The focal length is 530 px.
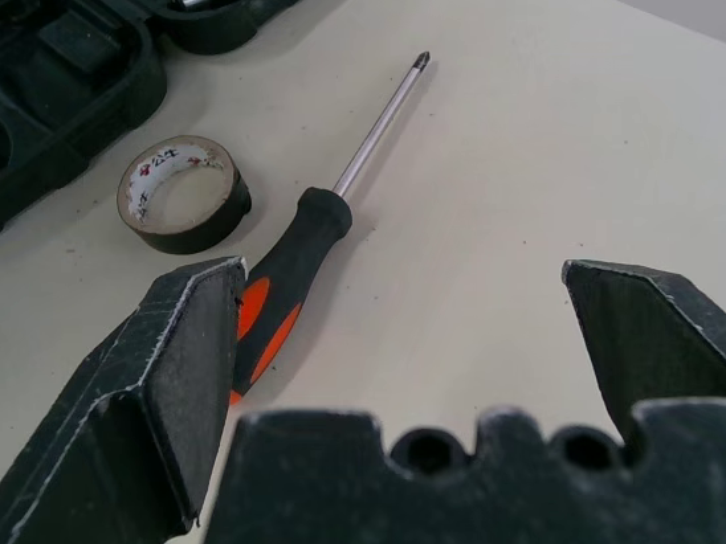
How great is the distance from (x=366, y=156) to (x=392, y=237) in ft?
0.142

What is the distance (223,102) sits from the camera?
0.262m

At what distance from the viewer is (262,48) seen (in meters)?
0.276

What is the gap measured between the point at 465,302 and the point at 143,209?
144mm

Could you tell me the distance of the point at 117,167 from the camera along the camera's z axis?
0.250 m

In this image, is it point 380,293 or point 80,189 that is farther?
point 80,189

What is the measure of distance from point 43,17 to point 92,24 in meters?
0.036

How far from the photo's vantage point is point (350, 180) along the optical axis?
23.6cm

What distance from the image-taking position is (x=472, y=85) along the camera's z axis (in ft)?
0.844

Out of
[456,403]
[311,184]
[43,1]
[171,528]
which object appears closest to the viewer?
[171,528]

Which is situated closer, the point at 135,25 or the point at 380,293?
the point at 380,293

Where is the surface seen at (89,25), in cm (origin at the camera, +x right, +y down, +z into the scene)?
(-14.0, -12.7, 26.8)

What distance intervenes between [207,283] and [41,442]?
0.104 ft

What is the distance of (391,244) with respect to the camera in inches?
8.79

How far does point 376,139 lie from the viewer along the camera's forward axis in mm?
245

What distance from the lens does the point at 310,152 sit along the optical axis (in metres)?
0.246

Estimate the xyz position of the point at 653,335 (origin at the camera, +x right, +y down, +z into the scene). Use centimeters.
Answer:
(4.1, 0.9, 7.4)

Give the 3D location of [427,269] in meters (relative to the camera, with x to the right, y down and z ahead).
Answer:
(0.027, -0.001, 0.217)

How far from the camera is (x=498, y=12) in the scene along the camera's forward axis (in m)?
0.277

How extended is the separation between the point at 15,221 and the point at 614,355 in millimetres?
256

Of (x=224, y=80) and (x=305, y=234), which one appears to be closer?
(x=305, y=234)

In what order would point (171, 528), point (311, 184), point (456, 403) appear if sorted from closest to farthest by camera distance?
point (171, 528), point (456, 403), point (311, 184)

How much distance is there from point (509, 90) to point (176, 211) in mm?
167
